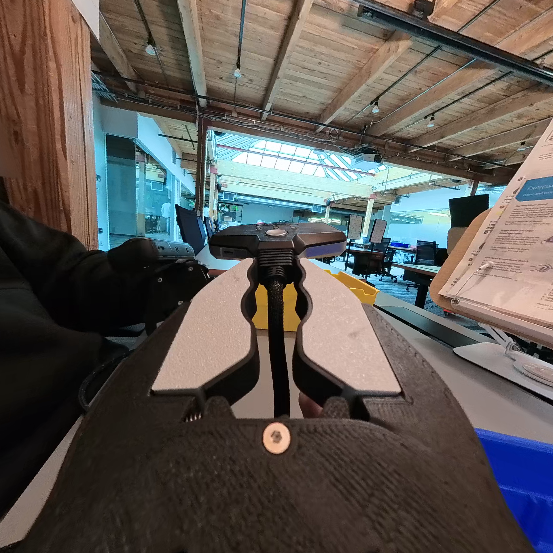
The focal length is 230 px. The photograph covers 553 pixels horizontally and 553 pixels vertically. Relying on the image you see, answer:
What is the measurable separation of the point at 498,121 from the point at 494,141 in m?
0.747

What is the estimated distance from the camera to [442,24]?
2664 millimetres

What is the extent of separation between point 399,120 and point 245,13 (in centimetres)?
316.1

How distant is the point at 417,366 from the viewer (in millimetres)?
70

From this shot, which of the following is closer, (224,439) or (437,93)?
(224,439)

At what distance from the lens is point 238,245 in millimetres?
156

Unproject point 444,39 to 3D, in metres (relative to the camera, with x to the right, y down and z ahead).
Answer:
(1.735, -2.447, 2.400)

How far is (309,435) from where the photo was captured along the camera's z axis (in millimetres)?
50

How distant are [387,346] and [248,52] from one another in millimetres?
4785

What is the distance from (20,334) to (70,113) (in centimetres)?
75.8

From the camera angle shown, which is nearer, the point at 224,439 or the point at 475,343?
the point at 224,439

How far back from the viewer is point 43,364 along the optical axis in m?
0.239

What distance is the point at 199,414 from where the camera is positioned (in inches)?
2.53

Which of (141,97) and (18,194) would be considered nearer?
(18,194)

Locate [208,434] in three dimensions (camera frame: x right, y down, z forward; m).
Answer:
(-0.015, 0.034, 0.050)

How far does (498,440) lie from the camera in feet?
0.383

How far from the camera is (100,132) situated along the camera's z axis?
4.439 meters
